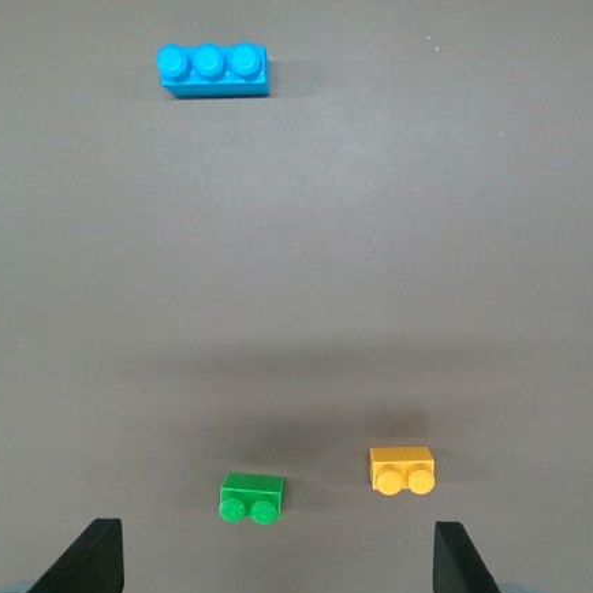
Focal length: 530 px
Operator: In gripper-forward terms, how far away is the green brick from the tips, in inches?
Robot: Along the tool axis, the green brick sits beyond the tool tip by 14.2 inches.
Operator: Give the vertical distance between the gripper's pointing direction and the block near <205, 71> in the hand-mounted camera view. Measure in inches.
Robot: The up/down move of the end effector in its own frame that lines it up with the block near <205, 71> is 10.4 inches up.
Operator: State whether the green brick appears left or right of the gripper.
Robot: Relative to my fingers, the green brick is on my left.
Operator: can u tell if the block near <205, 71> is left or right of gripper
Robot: With respect to the fingers, the block near <205, 71> is located on the left.
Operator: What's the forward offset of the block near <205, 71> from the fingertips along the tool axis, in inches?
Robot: In the gripper's forward direction, the gap from the tips to the block near <205, 71> measures 12.5 inches.
